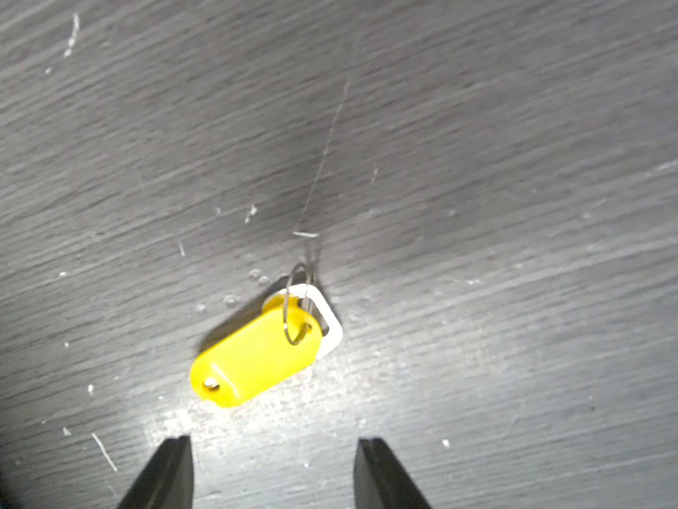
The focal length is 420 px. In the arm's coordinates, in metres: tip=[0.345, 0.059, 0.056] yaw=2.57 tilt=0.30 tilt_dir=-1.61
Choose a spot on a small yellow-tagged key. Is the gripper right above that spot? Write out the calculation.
Small yellow-tagged key: at (267, 351)
Going straight down, the gripper lands at: (309, 362)
Error right in the picture: about -0.014 m
Error up in the picture: about 0.003 m
Picture right, in the arm's axes = (cos(yaw), sin(yaw)) = (cos(2.57), sin(2.57)) = (-0.841, 0.541)
Picture up, in the arm's axes = (-sin(yaw), cos(yaw)) = (-0.541, -0.841)
Move = error right * picture right + error up * picture up = -0.014 * (-0.841, 0.541) + 0.003 * (-0.541, -0.841) = (0.010, -0.010) m
New position = tip + move = (0.345, 0.059) + (0.010, -0.010) = (0.355, 0.049) m
Length of the move = sqrt(0.010^2 + (-0.010)^2) = 0.014 m
Lined up (within 0.02 m)? 0.014 < 0.02, so yes
